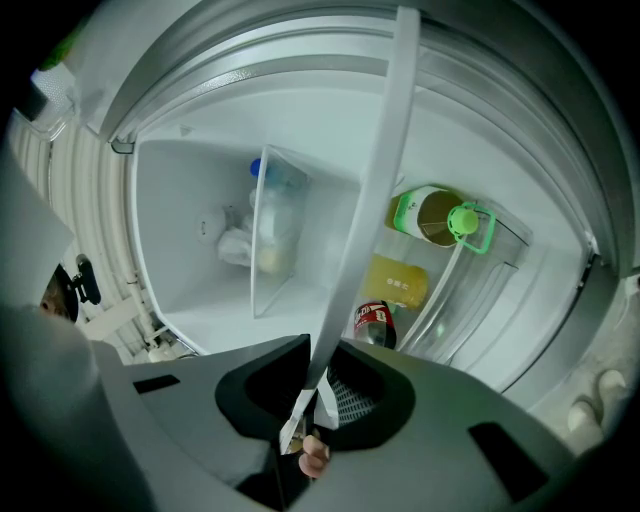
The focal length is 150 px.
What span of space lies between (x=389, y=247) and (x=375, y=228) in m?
0.49

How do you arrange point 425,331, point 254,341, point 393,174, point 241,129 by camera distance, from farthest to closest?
1. point 254,341
2. point 425,331
3. point 241,129
4. point 393,174

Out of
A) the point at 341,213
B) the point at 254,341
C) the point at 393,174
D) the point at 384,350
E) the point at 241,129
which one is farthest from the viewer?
the point at 341,213

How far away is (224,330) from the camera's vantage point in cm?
31.7

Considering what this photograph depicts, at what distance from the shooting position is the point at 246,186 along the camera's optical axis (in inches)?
18.34

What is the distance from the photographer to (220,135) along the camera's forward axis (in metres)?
0.18

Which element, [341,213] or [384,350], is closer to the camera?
[384,350]

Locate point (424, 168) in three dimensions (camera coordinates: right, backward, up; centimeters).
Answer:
(14.7, -16.9, 12.5)

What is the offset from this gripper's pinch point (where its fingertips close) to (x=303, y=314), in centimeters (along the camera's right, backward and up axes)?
(-4.2, -33.4, -11.8)

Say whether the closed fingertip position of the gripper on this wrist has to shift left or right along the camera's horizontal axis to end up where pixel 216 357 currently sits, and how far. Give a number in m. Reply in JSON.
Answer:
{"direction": "left", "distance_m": 0.045}

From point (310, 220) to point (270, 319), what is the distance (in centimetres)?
35.7

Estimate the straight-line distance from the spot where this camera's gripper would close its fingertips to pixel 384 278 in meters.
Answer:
0.22

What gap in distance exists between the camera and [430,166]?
6.14 inches

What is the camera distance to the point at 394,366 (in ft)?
0.20

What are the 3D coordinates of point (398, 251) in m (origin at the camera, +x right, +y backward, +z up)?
(0.262, -0.470, 0.021)

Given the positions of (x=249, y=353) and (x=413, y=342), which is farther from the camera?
(x=413, y=342)

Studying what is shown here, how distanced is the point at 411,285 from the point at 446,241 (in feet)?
0.39

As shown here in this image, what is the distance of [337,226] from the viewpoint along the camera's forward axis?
0.53 metres

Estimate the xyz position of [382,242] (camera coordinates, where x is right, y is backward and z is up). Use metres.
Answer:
(0.219, -0.503, 0.054)

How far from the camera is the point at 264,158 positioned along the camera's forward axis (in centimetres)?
23.5

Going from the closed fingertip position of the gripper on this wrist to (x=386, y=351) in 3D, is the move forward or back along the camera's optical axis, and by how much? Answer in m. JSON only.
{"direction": "back", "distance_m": 0.029}

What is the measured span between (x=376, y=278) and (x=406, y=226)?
114mm

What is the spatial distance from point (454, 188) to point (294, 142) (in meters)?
0.27

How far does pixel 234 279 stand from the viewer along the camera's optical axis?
50.6 centimetres

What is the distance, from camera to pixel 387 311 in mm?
360

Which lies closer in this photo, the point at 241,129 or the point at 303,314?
the point at 241,129

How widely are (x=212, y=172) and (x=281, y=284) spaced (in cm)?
42.2
